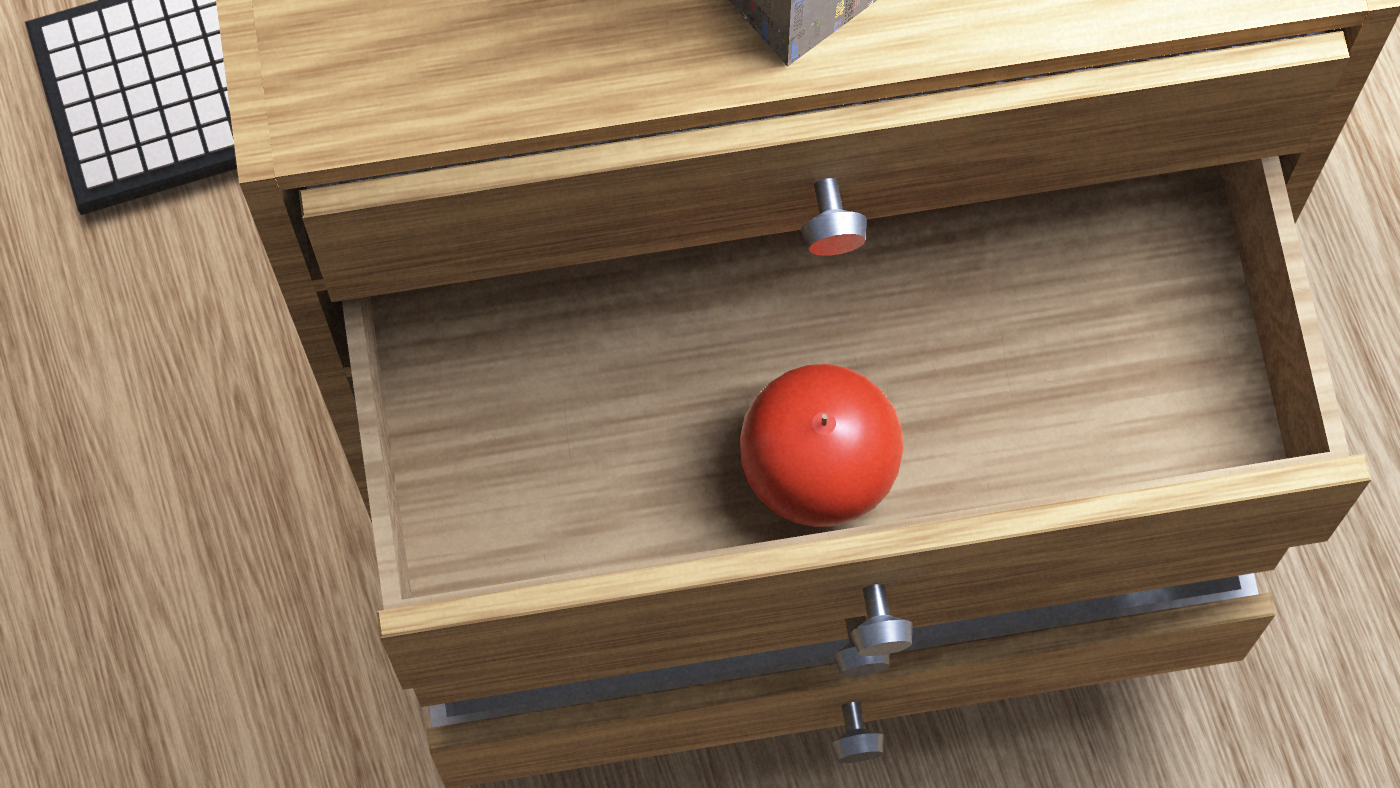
[request] Could you check if the spot at (627, 171) is closer to the camera than 0.6 m?
[reply] no
[request] Could you check if the spot at (1012, 201) is closer to the camera than 4 m?
[reply] yes
[request] Could you check if the spot at (716, 715) is closer to the camera than 4 m?
[reply] yes
[request] Could you check if the spot at (362, 583) is closer to the camera than 1 m?
[reply] no
[request] Could you check if the spot at (408, 397) is closer to the camera than 2 m?
[reply] yes
[request] Could you check if the spot at (461, 66) is closer to the camera than 0.8 m?
[reply] no
